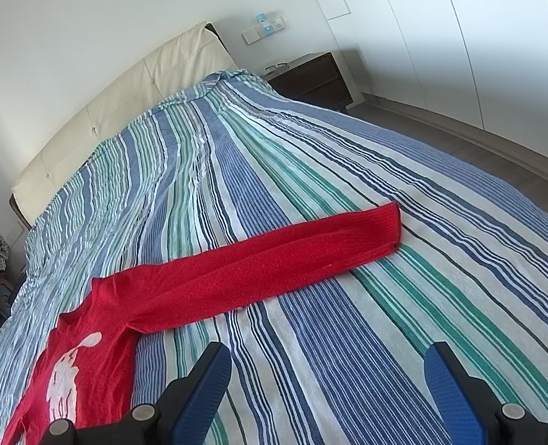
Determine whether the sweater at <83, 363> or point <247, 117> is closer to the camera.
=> sweater at <83, 363>
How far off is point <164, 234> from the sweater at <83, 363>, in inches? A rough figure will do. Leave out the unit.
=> 10
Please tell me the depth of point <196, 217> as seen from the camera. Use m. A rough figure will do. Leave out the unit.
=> 0.51
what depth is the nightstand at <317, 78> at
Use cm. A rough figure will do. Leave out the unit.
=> 159
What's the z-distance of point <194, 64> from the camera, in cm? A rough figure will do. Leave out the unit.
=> 156
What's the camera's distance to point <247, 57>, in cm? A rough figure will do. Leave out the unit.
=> 180
